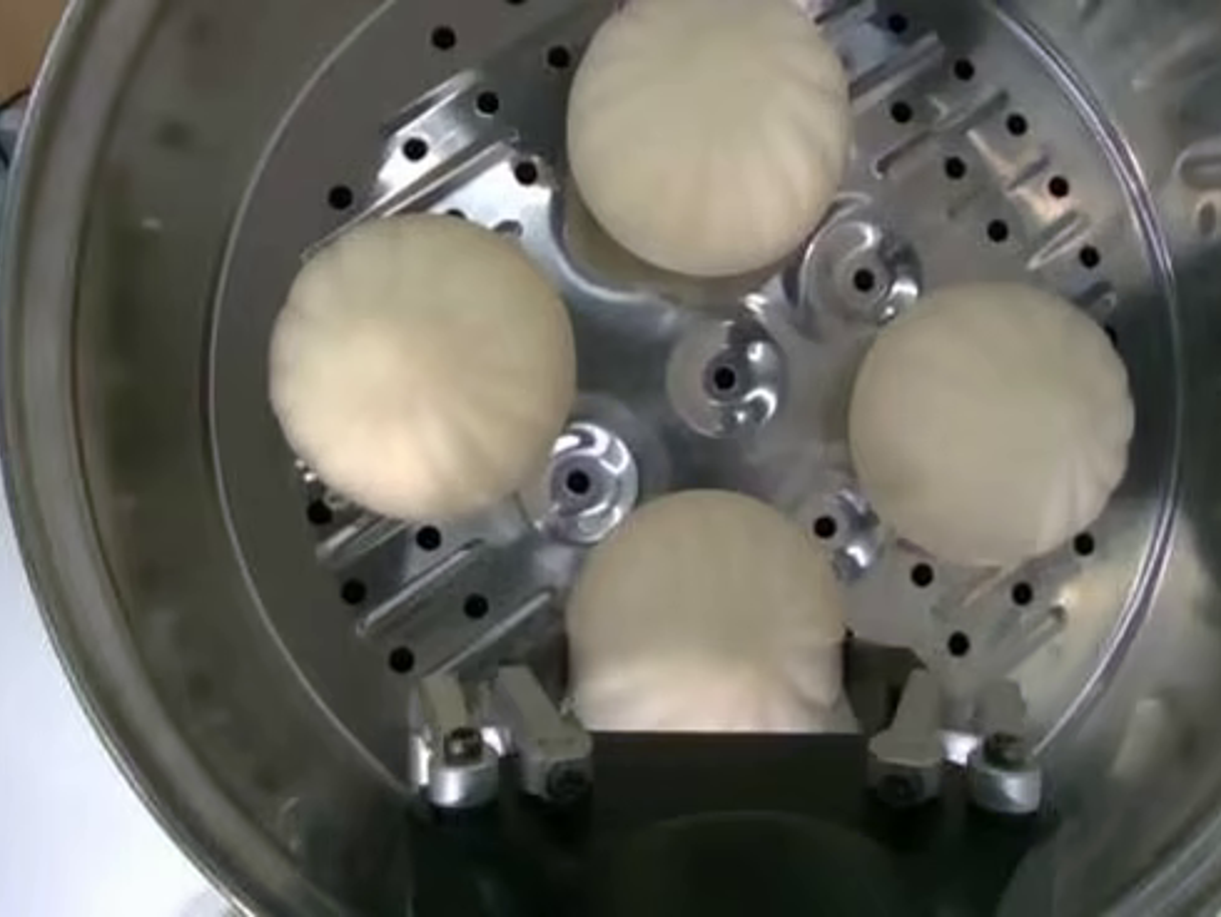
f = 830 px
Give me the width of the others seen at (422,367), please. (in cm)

7.4 centimetres

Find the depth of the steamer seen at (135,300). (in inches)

7.2 inches

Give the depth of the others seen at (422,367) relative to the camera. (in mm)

197 millimetres

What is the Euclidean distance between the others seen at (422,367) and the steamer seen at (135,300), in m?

0.063 metres

